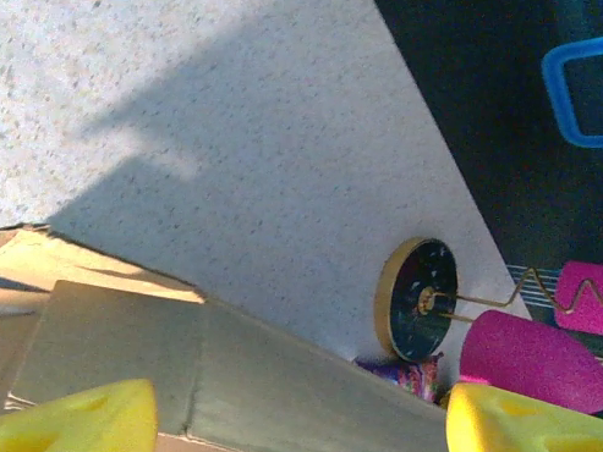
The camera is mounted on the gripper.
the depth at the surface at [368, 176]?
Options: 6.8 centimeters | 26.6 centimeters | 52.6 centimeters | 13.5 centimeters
52.6 centimeters
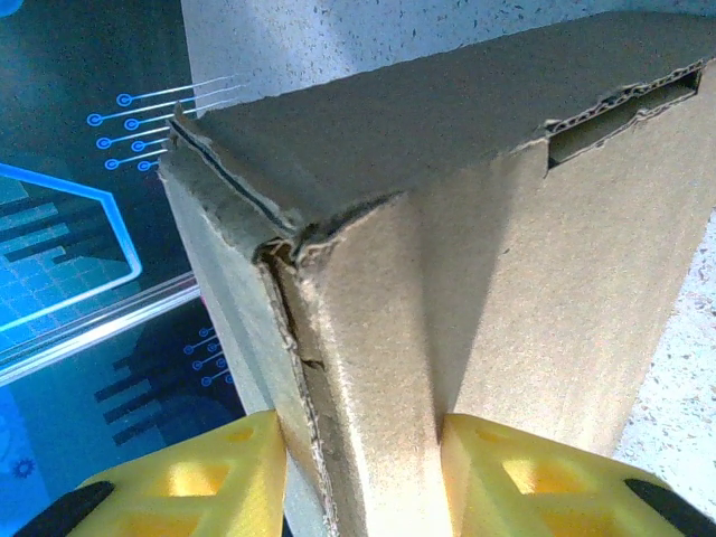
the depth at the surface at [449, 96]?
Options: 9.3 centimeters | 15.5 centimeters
9.3 centimeters
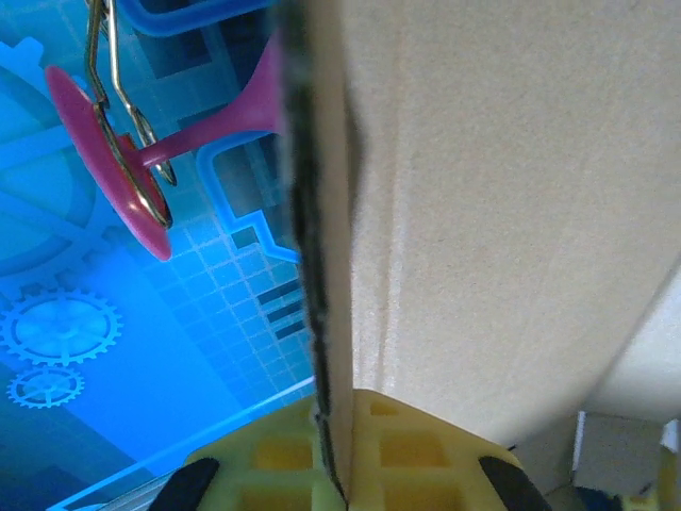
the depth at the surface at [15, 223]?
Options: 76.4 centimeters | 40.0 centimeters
40.0 centimeters
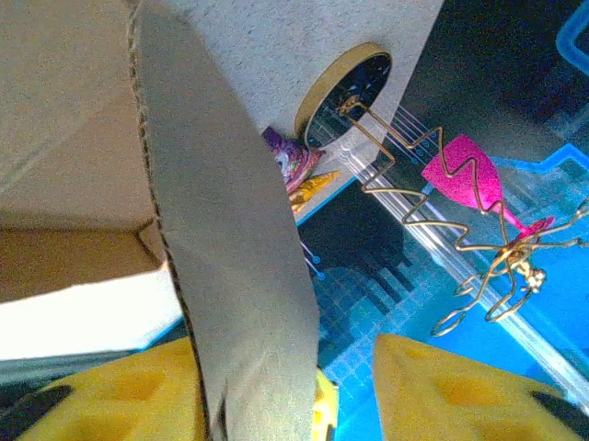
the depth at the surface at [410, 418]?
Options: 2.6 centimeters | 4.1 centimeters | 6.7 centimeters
6.7 centimeters
